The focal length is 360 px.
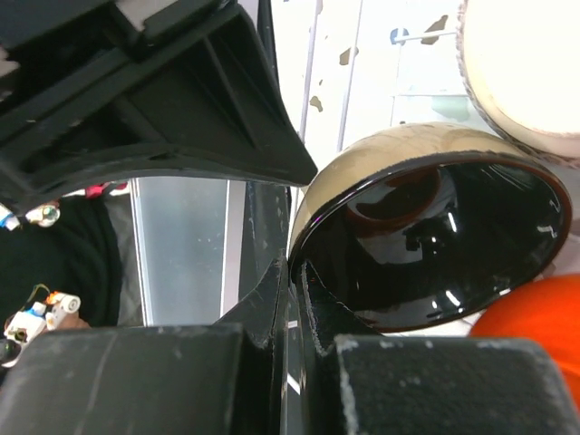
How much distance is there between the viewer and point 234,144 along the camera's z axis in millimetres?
144

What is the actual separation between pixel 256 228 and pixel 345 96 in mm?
176

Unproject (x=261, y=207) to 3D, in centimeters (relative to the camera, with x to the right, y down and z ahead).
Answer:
(-3.8, -1.6, 37.5)

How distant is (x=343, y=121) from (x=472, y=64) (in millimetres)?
166

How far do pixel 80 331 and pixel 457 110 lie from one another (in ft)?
0.72

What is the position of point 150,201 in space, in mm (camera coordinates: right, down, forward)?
(-278, -41, 674)

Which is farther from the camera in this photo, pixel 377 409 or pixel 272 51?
pixel 272 51

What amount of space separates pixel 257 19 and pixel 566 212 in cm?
33.3

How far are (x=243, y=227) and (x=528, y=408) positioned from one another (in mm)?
385

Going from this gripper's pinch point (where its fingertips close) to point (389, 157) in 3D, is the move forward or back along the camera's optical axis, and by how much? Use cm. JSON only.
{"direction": "back", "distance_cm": 3.4}

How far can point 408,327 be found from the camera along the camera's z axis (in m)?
0.18

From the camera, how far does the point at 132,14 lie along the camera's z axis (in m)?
0.10

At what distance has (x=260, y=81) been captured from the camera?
0.15 meters

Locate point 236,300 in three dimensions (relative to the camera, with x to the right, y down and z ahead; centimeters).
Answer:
(-7.3, 9.4, 43.5)

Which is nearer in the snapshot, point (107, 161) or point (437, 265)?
point (107, 161)

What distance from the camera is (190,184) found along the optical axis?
0.52m

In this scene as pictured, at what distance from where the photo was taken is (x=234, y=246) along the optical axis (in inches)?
16.72

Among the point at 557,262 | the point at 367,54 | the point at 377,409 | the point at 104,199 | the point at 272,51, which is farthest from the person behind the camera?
the point at 104,199

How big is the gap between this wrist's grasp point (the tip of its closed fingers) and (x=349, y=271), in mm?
45

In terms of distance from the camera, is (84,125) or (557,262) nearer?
(84,125)

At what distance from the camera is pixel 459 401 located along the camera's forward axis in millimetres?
30

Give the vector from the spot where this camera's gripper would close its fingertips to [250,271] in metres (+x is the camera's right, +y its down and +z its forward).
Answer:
(-0.051, 0.036, 0.252)

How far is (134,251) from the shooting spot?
913 millimetres

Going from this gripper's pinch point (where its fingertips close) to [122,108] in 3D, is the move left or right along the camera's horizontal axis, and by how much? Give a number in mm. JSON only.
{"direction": "left", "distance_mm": 52}

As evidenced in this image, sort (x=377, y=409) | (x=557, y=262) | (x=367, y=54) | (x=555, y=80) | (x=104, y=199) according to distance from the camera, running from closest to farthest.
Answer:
(x=377, y=409) < (x=555, y=80) < (x=557, y=262) < (x=367, y=54) < (x=104, y=199)

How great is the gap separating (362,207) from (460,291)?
0.209 ft

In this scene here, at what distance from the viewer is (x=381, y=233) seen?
187 millimetres
